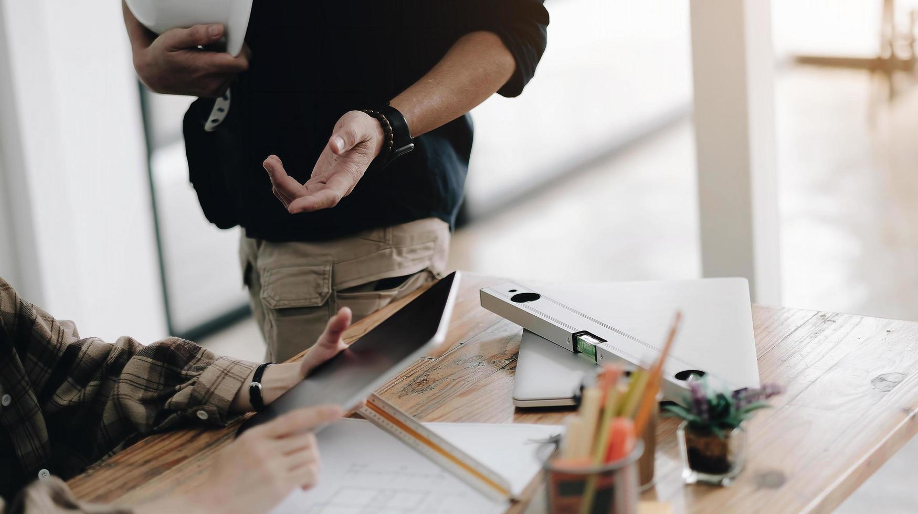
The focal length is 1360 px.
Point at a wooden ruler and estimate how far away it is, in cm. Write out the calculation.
Position in the image: (435, 448)
Edges: (367, 404), (512, 498)
Size in the image = √((512 - 367)² + (498 - 404)²) = 173 px
True size ≈ 17.7 cm
Depth = focal length × true size / size in the image = 1360 × 17.7 / 173 = 139.1 cm
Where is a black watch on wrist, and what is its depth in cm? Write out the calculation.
Position in the image: (392, 134)
Edges: (387, 106), (397, 158)
Size in the image = √((397 - 387)² + (158 - 106)²) = 53 px
True size ≈ 6.7 cm
Depth = focal length × true size / size in the image = 1360 × 6.7 / 53 = 171.9 cm
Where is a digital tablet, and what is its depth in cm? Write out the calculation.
Position in the image: (372, 356)
Edges: (239, 431), (457, 288)
Size in the image = √((457 - 239)² + (431 - 288)²) = 261 px
True size ≈ 27.3 cm
Depth = focal length × true size / size in the image = 1360 × 27.3 / 261 = 142.3 cm
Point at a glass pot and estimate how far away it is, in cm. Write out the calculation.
Position in the image: (711, 454)
Edges: (679, 451), (745, 456)
Size in the image = √((745 - 679)² + (456 - 451)²) = 66 px
True size ≈ 6.3 cm
Depth = focal length × true size / size in the image = 1360 × 6.3 / 66 = 129.8 cm
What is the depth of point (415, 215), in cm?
188.1
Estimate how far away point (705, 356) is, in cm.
147.3
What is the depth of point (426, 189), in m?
1.878
